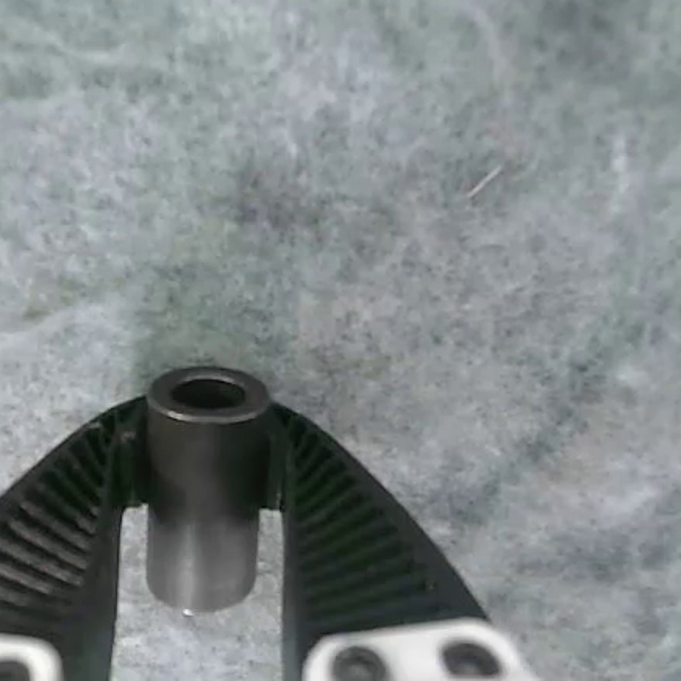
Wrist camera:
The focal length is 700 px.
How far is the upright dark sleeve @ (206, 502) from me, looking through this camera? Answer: 0.107 m
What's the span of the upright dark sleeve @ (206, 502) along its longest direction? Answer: 0.039 m
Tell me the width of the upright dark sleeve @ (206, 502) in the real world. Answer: 0.019 m
